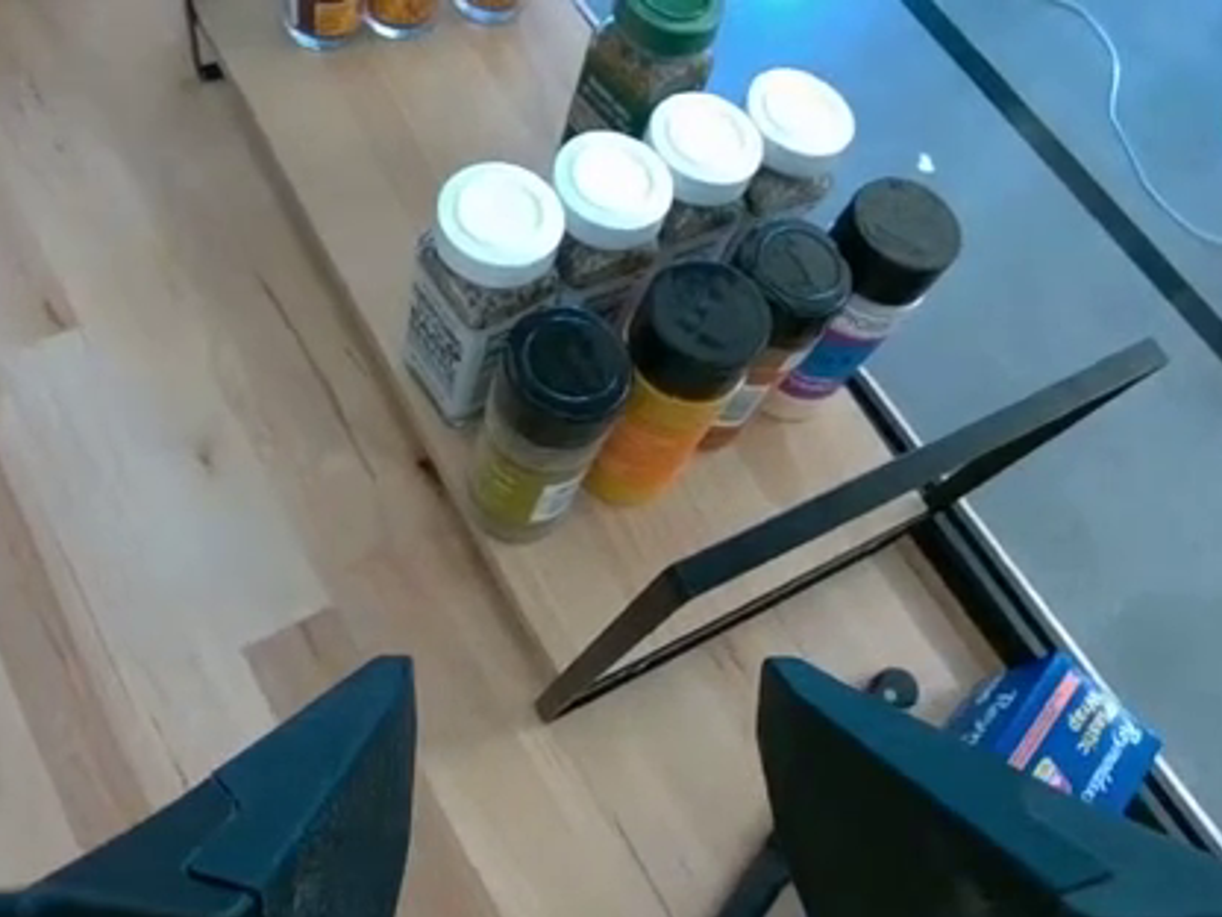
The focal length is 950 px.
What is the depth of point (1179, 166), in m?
1.858
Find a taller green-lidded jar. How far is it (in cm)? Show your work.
Position in the image: (650, 45)
Edge pixels: (583, 70), (709, 70)
Span in the image = 709 - 583 = 126 px
Actual span ~ 5.5 cm
Depth = focal length * actual span / span in the image = 950 * 5.5 / 126 = 41.5 cm
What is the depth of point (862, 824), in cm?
8.1
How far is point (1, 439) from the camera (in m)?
0.426
